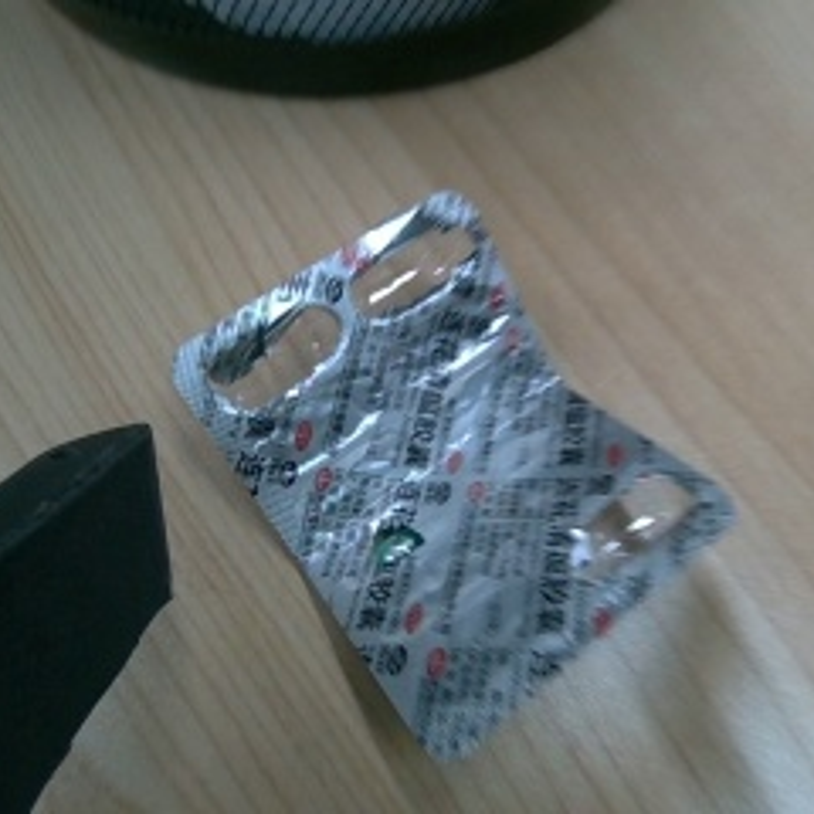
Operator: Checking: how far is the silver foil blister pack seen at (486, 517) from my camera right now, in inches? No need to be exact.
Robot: 5
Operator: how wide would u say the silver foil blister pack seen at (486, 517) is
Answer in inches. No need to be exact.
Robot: 3
